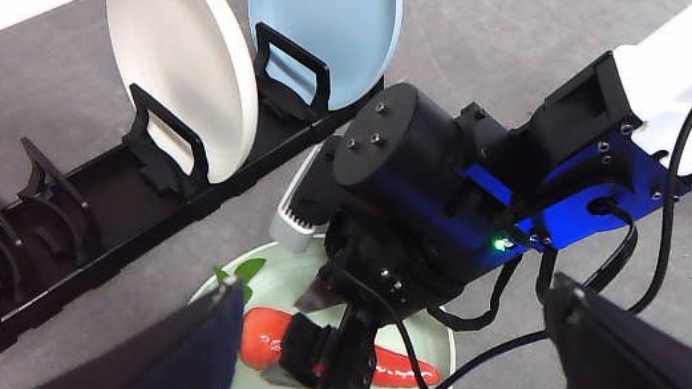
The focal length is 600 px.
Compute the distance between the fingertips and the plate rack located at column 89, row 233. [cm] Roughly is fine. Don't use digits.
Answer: forty-two centimetres
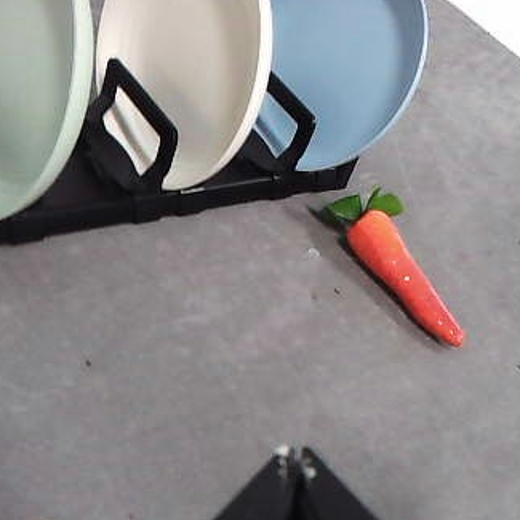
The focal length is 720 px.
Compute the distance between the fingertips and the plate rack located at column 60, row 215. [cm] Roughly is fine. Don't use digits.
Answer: forty-four centimetres
